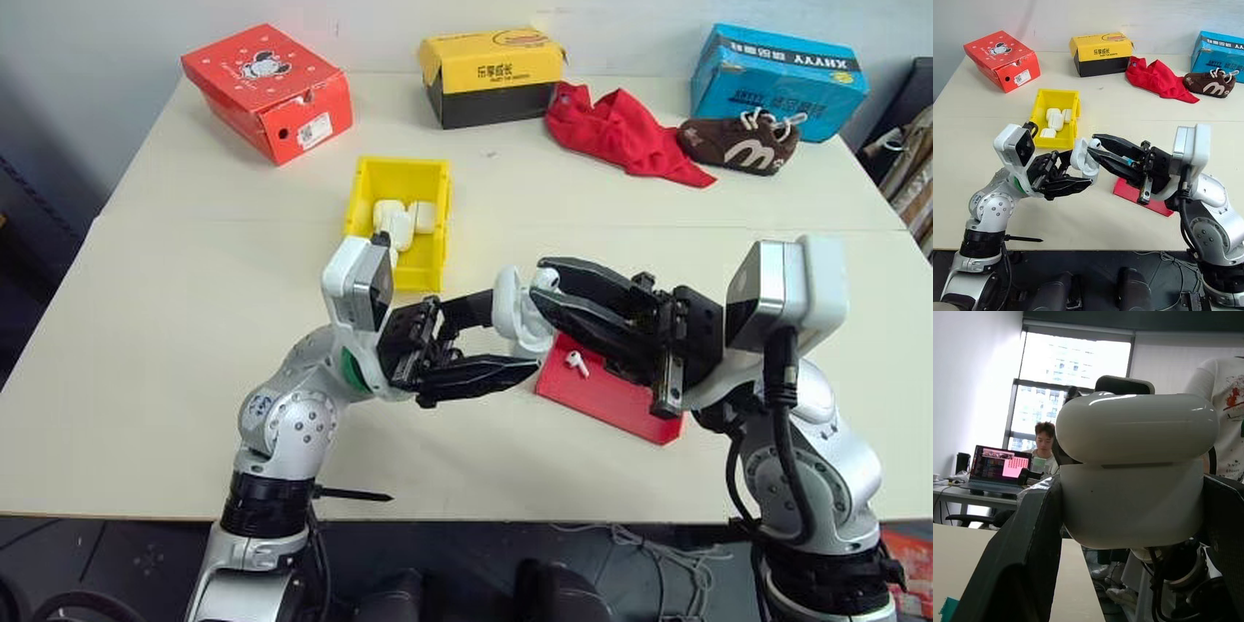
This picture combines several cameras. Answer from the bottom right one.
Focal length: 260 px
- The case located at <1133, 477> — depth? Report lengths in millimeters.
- Depth: 89 millimeters.
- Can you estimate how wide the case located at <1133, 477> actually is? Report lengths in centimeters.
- Close to 5.1 centimeters.
